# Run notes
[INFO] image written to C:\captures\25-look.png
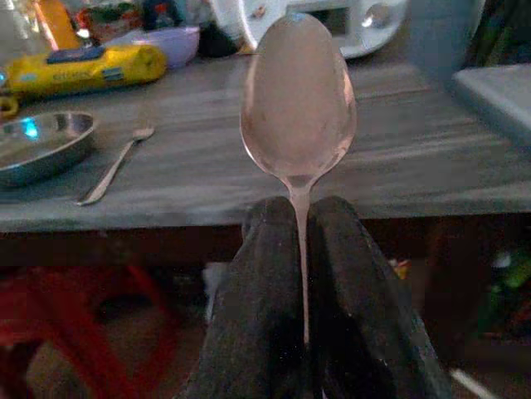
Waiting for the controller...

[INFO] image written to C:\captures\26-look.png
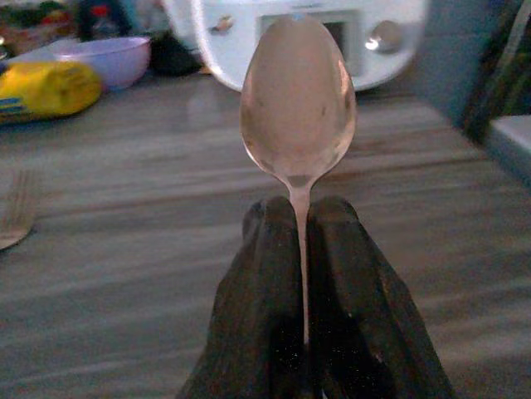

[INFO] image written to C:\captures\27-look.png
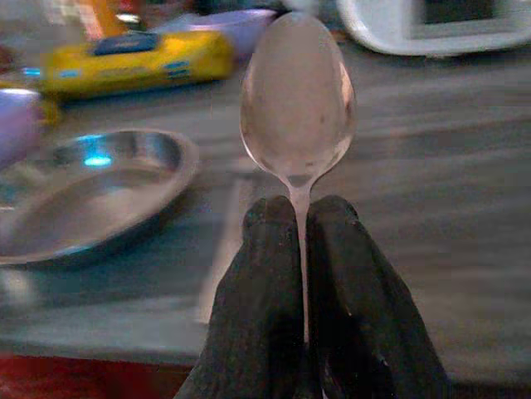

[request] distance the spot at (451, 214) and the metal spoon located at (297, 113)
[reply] Around 0.134 m.
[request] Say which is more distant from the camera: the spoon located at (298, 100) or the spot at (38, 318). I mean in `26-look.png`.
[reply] The spot at (38, 318) sits farther back.
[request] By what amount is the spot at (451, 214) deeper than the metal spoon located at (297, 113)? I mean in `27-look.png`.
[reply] It's 0.080 m deeper.
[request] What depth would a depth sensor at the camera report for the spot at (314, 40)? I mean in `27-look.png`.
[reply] It's roughly 0.129 m from the lens.
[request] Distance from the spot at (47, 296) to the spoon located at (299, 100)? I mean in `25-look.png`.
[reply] I get 0.689 m.
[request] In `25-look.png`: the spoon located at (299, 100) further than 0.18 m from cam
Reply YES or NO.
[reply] NO
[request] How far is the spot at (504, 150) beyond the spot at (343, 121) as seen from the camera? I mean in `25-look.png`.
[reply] I'd say 0.186 m.
